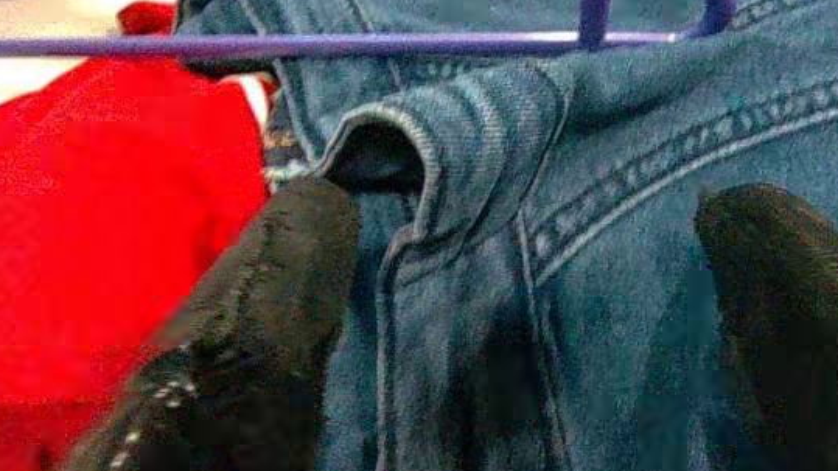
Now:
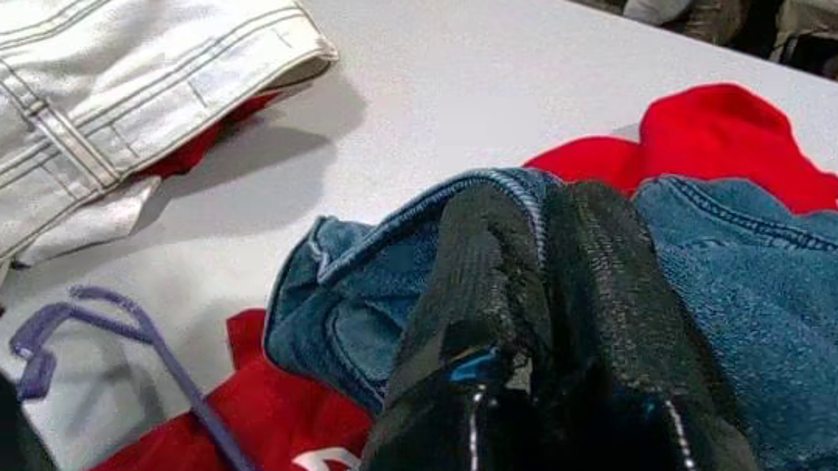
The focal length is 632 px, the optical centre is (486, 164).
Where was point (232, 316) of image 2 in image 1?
[123, 8]
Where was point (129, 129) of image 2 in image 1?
out of view
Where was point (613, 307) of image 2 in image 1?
on the gripper
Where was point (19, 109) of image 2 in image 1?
out of view
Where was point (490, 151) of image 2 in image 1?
out of view
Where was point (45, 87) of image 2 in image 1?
out of view
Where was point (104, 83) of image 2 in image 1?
out of view
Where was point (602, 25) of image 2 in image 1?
out of view
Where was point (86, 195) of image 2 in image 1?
out of view
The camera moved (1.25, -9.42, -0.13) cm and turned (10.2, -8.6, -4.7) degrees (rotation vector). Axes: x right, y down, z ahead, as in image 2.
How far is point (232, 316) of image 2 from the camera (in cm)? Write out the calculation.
In image 1: (123, 8)
Lens distortion: small
With the camera's turn undone = (123, 8) rotated by (-10.2, 8.6, 4.7) degrees = (256, 107)
Parallax in y = 107 − 316 = -209 px
Pixels from centre = 107 − 164 = -57 px
Depth = (focal length × move down − pixels from centre × move ahead) / parallax = (632 × (-9.42) − (-57) × (-0.13)) / (-209) = (-5953.44 − 7.41) / (-209) = -5960.85 / (-209) = 28.5 cm
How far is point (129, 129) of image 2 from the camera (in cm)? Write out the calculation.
In image 1: out of view, so can't triangulate
Estimated depth ≈ 32.8 cm
